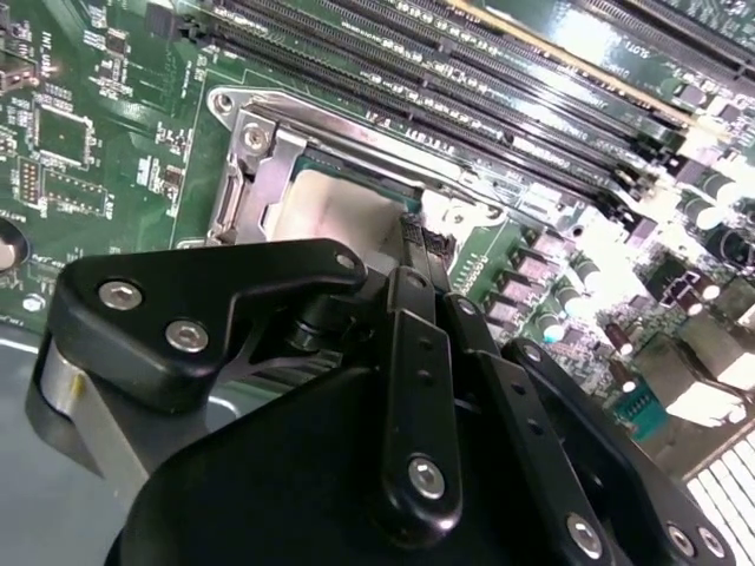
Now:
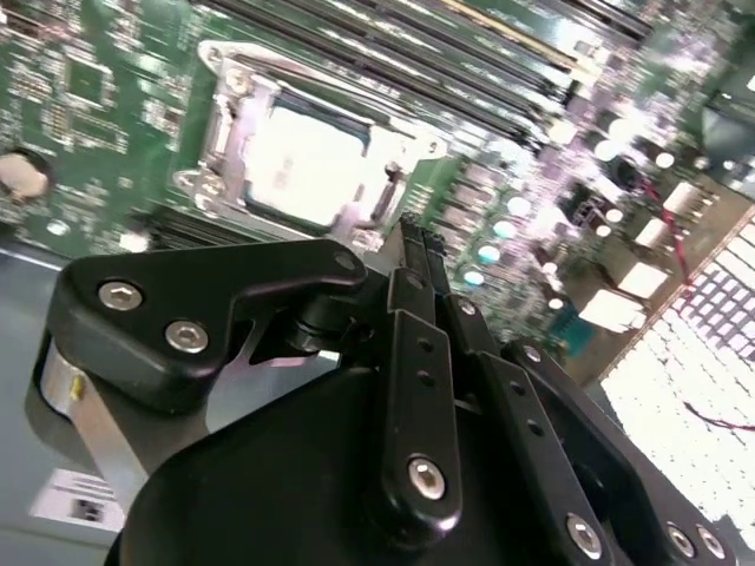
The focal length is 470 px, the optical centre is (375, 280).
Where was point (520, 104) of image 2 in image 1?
[605, 162]
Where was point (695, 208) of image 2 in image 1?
out of view
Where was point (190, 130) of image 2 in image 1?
[194, 193]
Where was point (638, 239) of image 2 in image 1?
[741, 321]
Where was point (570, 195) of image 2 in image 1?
[654, 265]
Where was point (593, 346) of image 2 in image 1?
[671, 434]
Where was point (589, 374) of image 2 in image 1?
[669, 467]
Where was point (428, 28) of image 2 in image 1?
[500, 73]
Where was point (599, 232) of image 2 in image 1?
[692, 311]
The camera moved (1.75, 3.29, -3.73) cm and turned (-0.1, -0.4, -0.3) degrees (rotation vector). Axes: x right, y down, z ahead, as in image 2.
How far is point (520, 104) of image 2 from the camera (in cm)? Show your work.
In image 1: (605, 162)
Lens distortion: small
Without the rotation = (605, 162) rotated by (0.1, 0.4, 0.3) degrees = (610, 162)
Shift in x = 610 − 520 = 90 px
Pixels from centre = 610 − 375 = 235 px
Depth = (focal length × move right − pixels from centre × move ahead) ÷ shift = (470 × 1.75 − 235 × (-3.73)) ÷ 90 = (822.5 − (-876.55)) ÷ 90 = 1699.05 ÷ 90 = 18.9 cm
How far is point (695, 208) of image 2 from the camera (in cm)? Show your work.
In image 1: out of view, so can't triangulate
Depth ≈ 19.6 cm
